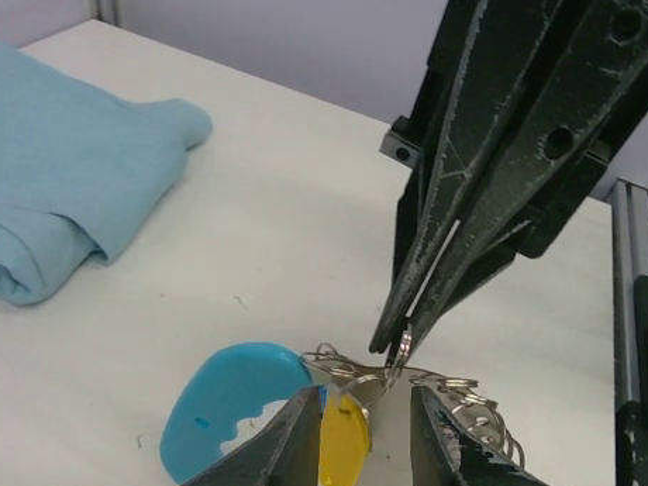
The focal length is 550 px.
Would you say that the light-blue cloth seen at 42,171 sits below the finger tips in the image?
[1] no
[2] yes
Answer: [1] no
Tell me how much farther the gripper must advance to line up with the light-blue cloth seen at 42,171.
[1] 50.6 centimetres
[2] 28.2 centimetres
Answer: [2] 28.2 centimetres
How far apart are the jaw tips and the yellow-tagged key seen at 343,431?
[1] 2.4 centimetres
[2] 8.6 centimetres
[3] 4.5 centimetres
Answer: [1] 2.4 centimetres
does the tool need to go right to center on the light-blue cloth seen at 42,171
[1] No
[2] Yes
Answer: [1] No
